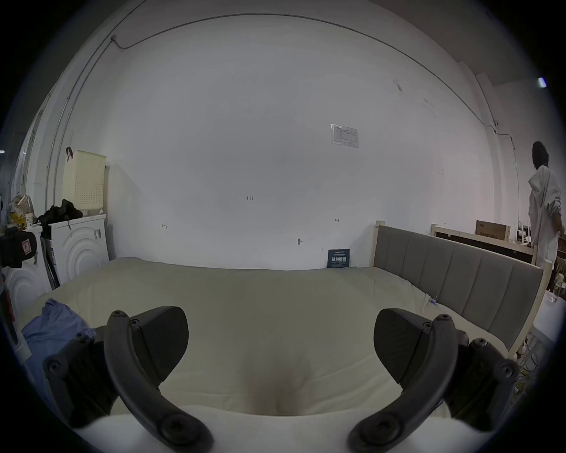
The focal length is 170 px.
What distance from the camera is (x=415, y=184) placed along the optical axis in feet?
3.896

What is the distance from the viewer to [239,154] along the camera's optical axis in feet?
3.359

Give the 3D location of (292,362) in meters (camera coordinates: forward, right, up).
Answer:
(0.361, 0.027, -0.371)

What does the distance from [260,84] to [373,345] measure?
1.621 metres

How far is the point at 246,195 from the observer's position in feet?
3.488

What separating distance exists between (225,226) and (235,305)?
57.9cm

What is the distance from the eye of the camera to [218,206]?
3.451 ft

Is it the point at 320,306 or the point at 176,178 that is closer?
the point at 320,306

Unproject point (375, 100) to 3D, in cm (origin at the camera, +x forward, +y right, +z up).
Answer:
(104.8, 81.1, 110.9)

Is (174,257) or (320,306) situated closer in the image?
(320,306)

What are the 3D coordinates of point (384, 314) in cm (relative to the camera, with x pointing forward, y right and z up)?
(7.7, 5.9, -5.0)

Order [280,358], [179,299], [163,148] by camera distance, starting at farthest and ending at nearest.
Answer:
[163,148], [179,299], [280,358]

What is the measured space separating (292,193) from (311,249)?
15.96 inches

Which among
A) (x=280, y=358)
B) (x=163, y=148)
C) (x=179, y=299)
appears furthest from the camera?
(x=163, y=148)

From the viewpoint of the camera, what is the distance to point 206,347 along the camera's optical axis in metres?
0.380

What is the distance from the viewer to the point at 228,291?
0.754 meters

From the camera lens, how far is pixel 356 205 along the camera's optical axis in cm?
115.6

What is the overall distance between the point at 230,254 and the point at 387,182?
132.3 centimetres

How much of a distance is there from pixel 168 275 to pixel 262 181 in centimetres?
83.5

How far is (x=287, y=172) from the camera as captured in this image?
107.5 centimetres

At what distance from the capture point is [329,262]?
3.879 feet

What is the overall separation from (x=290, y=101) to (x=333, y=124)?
14.32 inches
